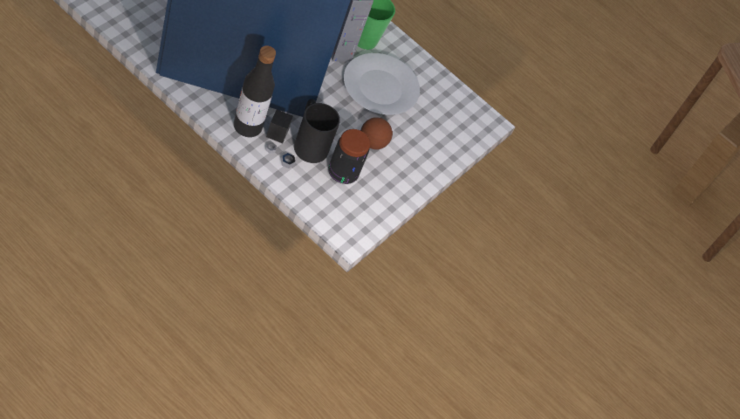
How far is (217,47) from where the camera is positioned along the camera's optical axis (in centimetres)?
240.9

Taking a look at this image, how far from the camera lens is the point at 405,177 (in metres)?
2.516

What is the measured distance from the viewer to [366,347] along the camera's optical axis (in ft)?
10.019

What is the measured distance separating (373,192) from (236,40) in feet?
1.340

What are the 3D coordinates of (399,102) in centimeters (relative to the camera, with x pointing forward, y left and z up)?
(261.5, -6.3, 22.9)

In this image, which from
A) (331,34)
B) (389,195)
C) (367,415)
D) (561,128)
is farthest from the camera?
(561,128)

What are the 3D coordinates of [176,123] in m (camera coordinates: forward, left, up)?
(3.292, 0.521, 0.232)

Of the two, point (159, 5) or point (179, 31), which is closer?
point (179, 31)

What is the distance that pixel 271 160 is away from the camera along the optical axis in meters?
2.457

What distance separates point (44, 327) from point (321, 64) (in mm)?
994

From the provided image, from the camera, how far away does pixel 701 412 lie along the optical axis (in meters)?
3.195

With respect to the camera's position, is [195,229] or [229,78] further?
[195,229]

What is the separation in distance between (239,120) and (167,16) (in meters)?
0.247

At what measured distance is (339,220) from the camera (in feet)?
7.927

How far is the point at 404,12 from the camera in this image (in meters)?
3.735

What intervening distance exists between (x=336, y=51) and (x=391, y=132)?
0.240 m

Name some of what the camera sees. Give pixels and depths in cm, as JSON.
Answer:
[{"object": "mug", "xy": [316, 132], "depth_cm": 239.5}, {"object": "cup", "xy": [376, 24], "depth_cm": 260.3}]

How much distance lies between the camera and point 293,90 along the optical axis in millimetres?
2475
